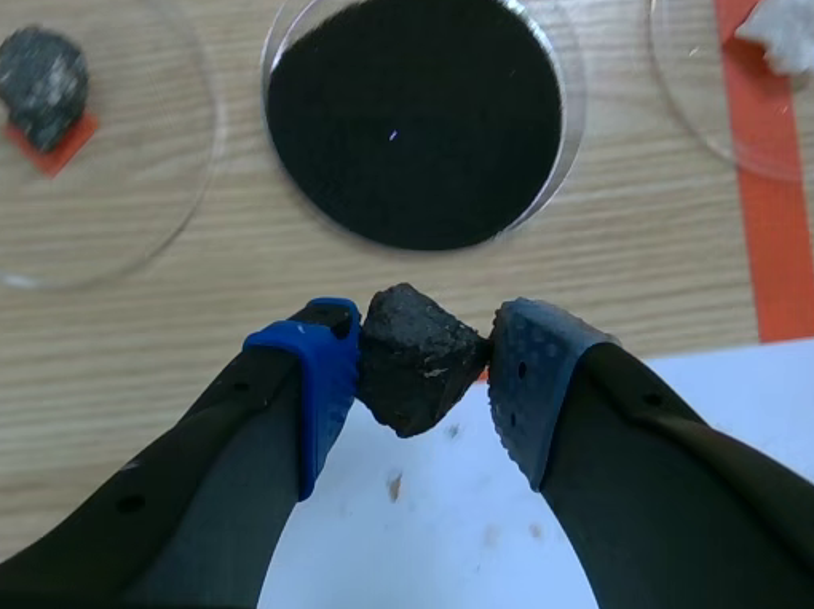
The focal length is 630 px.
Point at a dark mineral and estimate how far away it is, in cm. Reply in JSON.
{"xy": [35, 75], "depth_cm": 15.9}
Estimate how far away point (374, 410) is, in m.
0.149
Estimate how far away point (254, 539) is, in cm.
10.2
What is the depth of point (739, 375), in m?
0.188
